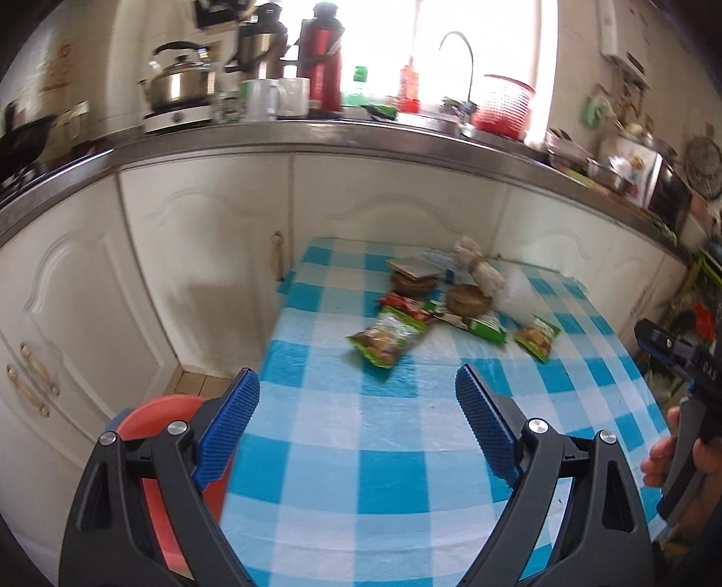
Q1. How far from the camera would you say pixel x=384, y=61 is? No need to be exact.
A1. It's about 74 centimetres away.

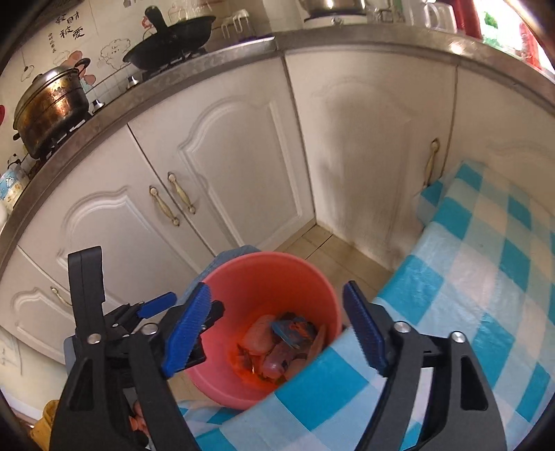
Q2. How far from the camera would you say pixel x=244, y=377 is? No need to be exact.
A2. It's about 32 centimetres away.

